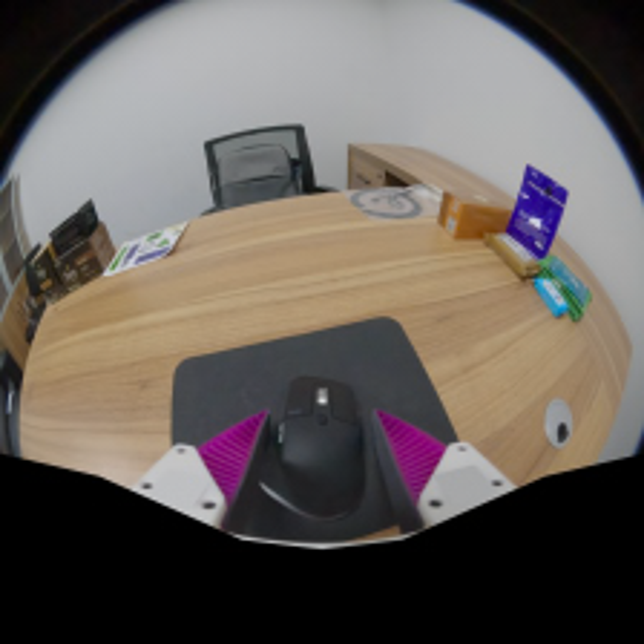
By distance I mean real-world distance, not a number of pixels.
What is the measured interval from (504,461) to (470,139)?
1.309 metres

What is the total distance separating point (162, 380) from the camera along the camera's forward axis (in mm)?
230

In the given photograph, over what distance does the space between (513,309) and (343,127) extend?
5.041ft

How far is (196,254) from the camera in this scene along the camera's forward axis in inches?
15.23

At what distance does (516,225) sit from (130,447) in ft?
2.507

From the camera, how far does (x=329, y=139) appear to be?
4.210 feet

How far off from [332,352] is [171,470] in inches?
7.61

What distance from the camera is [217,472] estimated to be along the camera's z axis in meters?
0.085

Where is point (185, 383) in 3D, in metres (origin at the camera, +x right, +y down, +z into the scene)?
(-0.141, 0.065, 0.226)

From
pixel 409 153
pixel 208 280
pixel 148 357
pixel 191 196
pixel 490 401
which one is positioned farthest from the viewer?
pixel 191 196

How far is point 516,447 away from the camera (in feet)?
0.555

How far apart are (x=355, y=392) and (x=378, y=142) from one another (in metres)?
1.721

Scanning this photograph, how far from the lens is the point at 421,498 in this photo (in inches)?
2.63

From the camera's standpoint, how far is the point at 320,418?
0.168m

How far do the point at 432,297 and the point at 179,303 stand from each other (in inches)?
13.46

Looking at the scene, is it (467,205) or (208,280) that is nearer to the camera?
(208,280)

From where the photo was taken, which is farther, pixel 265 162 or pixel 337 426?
pixel 265 162

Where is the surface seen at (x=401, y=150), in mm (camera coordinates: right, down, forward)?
(403, -869, 1023)

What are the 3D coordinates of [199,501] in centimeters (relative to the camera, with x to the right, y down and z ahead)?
(-4.3, 6.4, 6.2)

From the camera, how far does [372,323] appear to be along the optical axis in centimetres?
27.5

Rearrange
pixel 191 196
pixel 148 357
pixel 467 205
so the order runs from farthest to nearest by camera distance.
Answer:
pixel 191 196 > pixel 467 205 > pixel 148 357

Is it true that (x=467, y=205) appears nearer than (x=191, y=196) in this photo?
Yes

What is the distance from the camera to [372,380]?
0.230m
